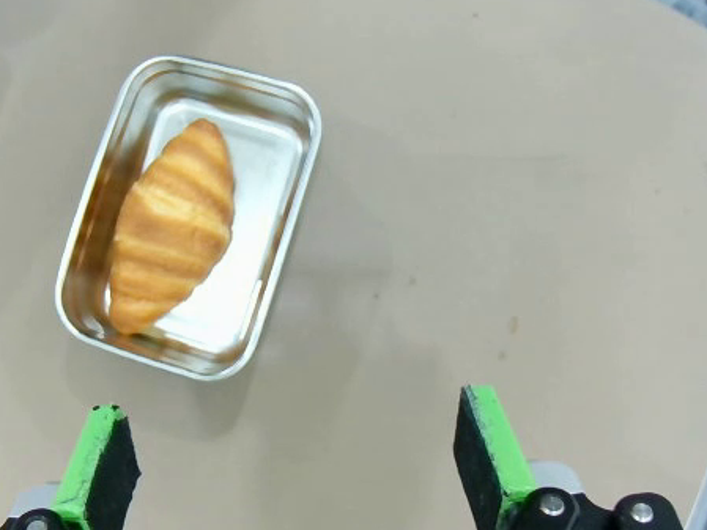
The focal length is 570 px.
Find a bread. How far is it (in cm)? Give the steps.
Position in the image: (177, 214)
Opposite edges: (110, 300), (229, 160)
Span in the image = √((229 - 110)² + (300 - 160)²) = 184 px
Actual span ≈ 11.7 cm
Distance = focal length · actual span / span in the image = 570 · 11.7 / 184 = 36.2 cm
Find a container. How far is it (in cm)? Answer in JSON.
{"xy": [205, 340], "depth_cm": 38.0}
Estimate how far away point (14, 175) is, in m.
0.391
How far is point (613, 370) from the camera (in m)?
0.372
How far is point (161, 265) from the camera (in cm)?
34.5
